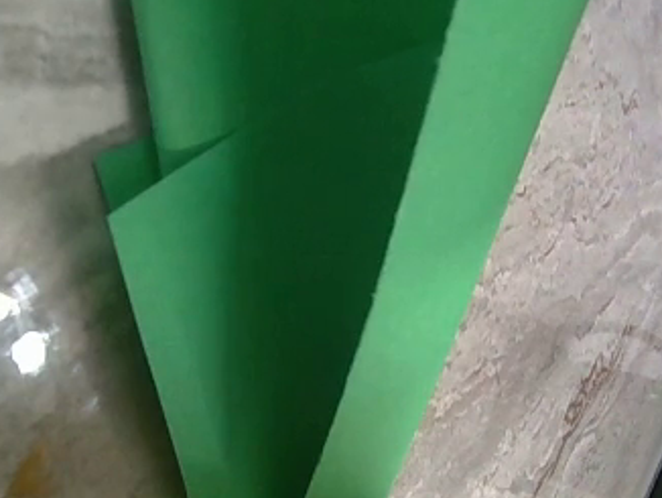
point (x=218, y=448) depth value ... 70 millimetres.
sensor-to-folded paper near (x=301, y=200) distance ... 66 millimetres.
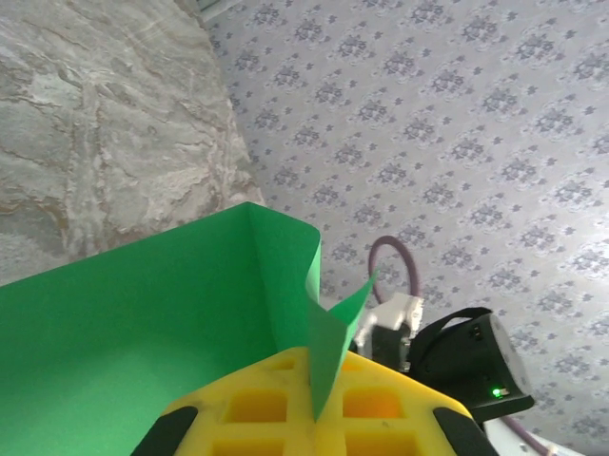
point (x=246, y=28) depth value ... 698 millimetres.
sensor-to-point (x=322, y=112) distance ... 683 millimetres.
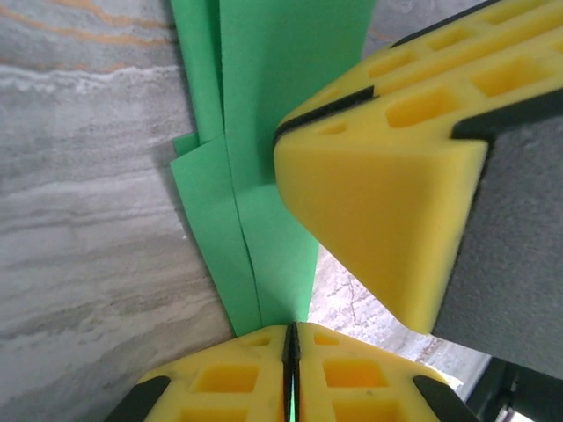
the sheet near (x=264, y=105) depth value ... 71 millimetres.
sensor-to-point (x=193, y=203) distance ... 65 millimetres.
